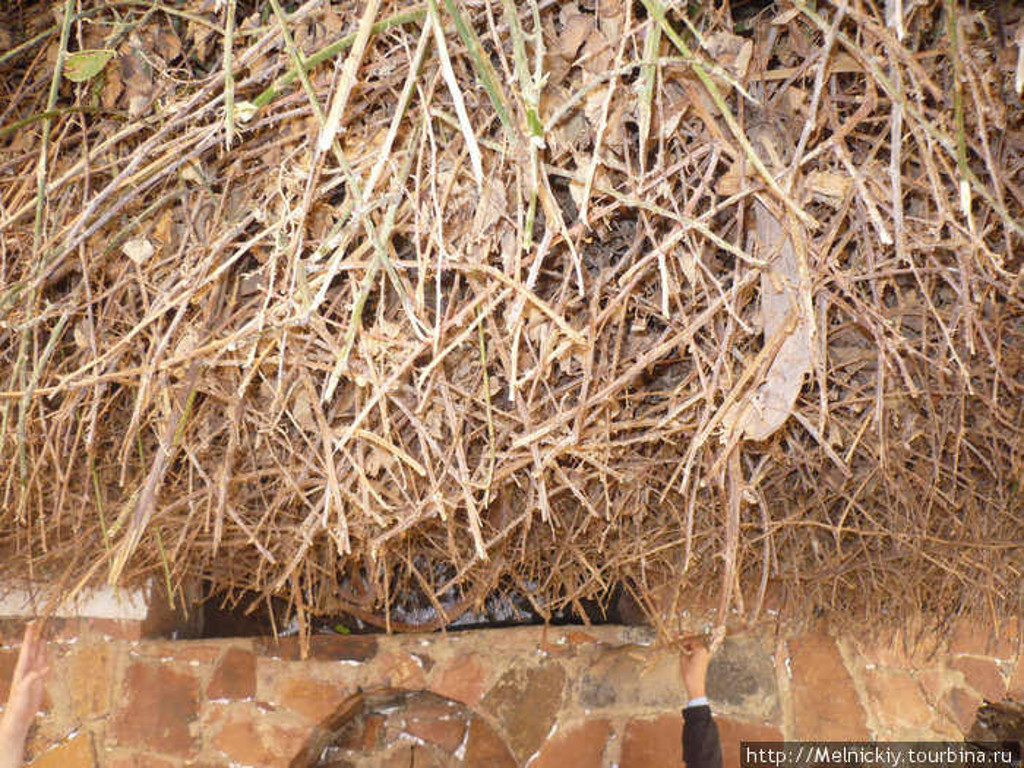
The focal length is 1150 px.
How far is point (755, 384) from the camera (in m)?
1.591
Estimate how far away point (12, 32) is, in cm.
167.2
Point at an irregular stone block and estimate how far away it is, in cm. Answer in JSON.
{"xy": [824, 692], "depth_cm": 286.7}
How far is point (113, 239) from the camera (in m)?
1.633
